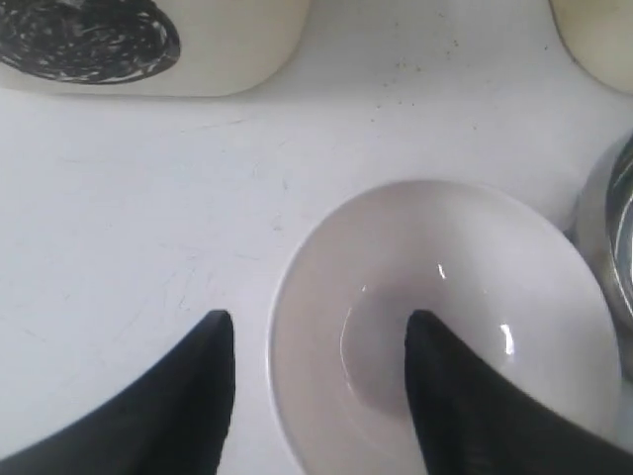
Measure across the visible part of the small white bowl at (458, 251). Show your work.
True span ≈ 10.8 cm
Edge pixels: (269, 356), (599, 291)
Span in the image = √((599 − 269)² + (356 − 291)²) = 336 px
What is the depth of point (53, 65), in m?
0.18
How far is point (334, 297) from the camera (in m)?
0.20
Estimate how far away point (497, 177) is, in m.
0.23
